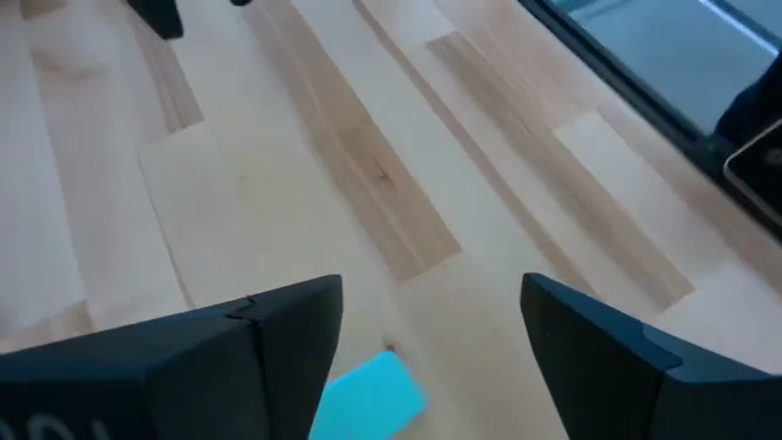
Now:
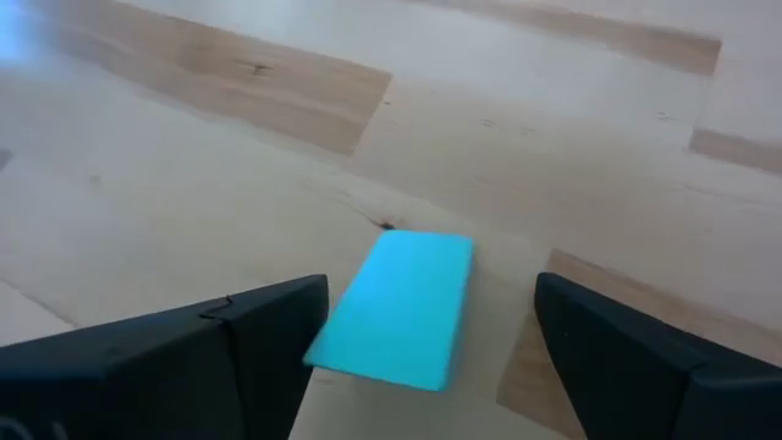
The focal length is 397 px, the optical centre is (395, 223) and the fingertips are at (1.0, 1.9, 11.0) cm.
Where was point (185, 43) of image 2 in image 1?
[349, 120]
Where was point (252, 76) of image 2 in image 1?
[377, 179]
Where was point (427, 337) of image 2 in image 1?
out of view
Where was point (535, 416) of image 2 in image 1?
out of view
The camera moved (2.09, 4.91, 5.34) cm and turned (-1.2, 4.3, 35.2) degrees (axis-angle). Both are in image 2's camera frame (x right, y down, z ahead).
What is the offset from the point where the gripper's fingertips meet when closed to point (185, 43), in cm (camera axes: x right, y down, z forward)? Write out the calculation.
Match in image 1: (349, 120)
Lens distortion: small
Without the rotation = (349, 120) rotated by (1.2, -4.3, -35.2) degrees = (265, 165)
Disparity in y = 165 − 43 = 122 px
Pixels from centre = 165 − 223 = -58 px
Depth = (focal length × move down − pixels from centre × move ahead) / disparity = (397 × 4.91 − (-58) × 5.34) / 122 = (1949.27 − (-309.72)) / 122 = 2258.99 / 122 = 18.5 cm
Right of the camera ≈ -9.9 cm
Down from the camera ≈ -8.5 cm
From the fingertips = (right, down, depth) − fingertips = (-9.9, -8.5, 18.5) − (1.0, 1.9, 11.0) = (-10.9, -10.4, 7.5) cm
Between the fingers? no
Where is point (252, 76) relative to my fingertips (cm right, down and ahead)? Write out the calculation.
Match in image 1: (377, 179)
Lens distortion: small
Without the rotation = (377, 179) rotated by (1.2, -4.3, -35.2) degrees = (324, 198)
Disparity in y = 198 − 76 = 122 px
Pixels from centre = 198 − 223 = -25 px
Depth = (focal length × move down − pixels from centre × move ahead) / disparity = (397 × 4.91 − (-25) × 5.34) / 122 = (1949.27 − (-133.5)) / 122 = 2082.77 / 122 = 17.1 cm
Right of the camera = (x − centre x) × depth / focal length = (252 − 395) × 17.1 / 397 = -6.2 cm
Down from the camera = (y − centre y) × depth / focal length = (76 − 223) × 17.1 / 397 = -6.3 cm
From the fingertips = (right, down, depth) − fingertips = (-6.2, -6.3, 17.1) − (1.0, 1.9, 11.0) = (-7.2, -8.2, 6.1) cm
Between the fingers? no
